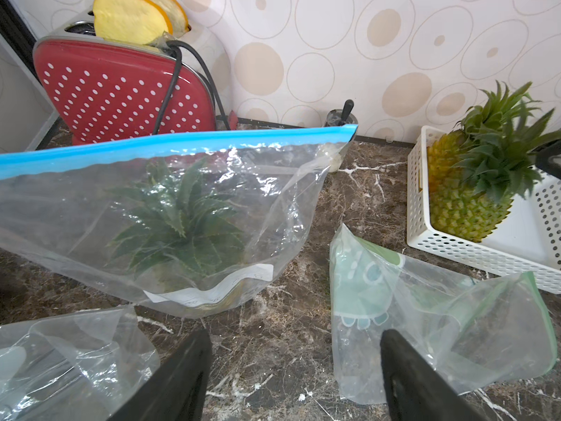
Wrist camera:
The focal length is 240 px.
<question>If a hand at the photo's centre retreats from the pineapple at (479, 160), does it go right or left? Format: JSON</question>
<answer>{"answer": "left"}</answer>
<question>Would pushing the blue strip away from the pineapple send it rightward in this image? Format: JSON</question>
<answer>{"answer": "no"}</answer>
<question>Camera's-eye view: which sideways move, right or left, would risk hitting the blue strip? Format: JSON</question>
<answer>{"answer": "left"}</answer>
